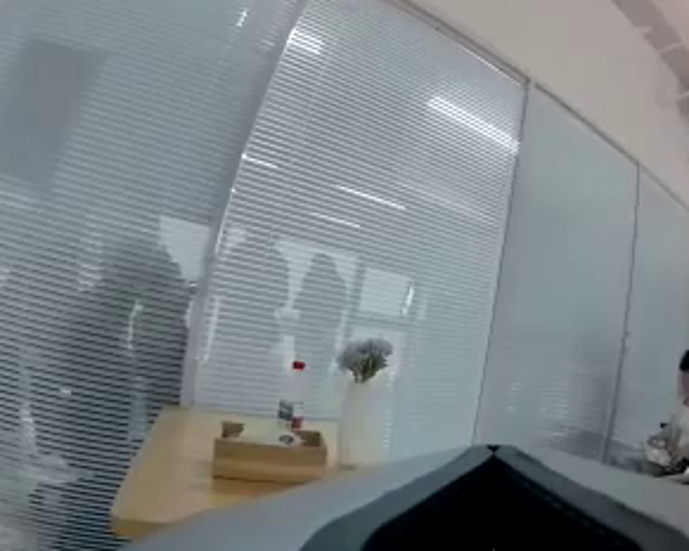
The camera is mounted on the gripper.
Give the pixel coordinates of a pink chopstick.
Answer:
no pink chopstick in this image
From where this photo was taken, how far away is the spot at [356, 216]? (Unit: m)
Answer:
1.2 m
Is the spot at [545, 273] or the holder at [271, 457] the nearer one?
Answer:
the holder at [271, 457]
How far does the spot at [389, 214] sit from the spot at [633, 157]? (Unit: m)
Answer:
1.7 m
